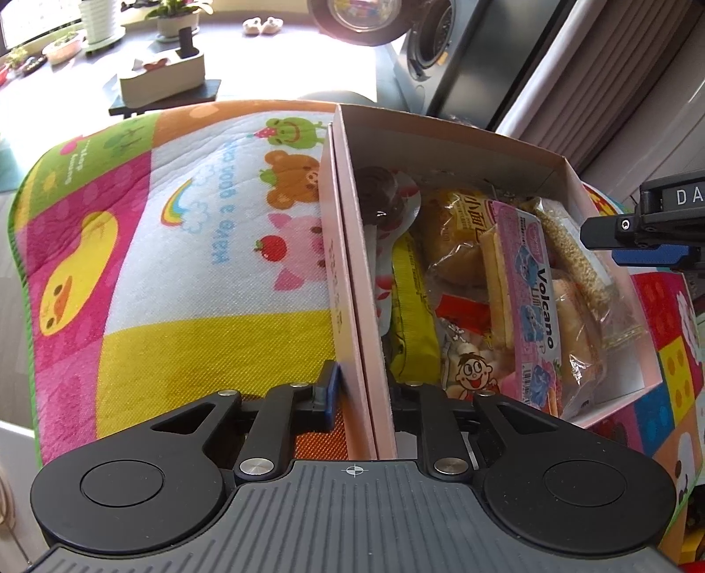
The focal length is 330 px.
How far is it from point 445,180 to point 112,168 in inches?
12.20

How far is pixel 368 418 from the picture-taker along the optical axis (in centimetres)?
10.2

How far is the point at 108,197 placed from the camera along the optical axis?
0.243 metres

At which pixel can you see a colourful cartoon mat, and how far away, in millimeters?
(176,264), 179 millimeters

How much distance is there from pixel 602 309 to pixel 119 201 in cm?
39.4

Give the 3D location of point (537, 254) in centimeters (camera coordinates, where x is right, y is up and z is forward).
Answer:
(10.8, 2.1, 17.1)

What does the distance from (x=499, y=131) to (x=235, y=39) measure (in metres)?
1.618

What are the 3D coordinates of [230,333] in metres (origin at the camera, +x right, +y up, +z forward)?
(-0.064, -0.022, 0.164)

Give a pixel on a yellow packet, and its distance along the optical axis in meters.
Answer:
[412, 318], 0.171 meters

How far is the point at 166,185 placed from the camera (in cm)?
23.5

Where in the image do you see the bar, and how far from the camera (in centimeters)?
(573, 260), 18.2 centimeters

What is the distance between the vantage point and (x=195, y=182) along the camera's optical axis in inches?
8.63

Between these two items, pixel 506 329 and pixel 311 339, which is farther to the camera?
pixel 311 339

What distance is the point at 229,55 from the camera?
1282mm

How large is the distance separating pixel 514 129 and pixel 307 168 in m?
0.660

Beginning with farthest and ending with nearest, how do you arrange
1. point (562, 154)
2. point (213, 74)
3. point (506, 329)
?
point (213, 74)
point (562, 154)
point (506, 329)

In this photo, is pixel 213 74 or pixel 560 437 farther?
pixel 213 74

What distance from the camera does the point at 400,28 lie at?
1.155 meters

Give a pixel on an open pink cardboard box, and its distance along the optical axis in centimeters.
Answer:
(440, 146), 19.3 centimeters

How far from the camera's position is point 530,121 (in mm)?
623

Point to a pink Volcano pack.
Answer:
(533, 300)

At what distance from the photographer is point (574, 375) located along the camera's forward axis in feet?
0.501
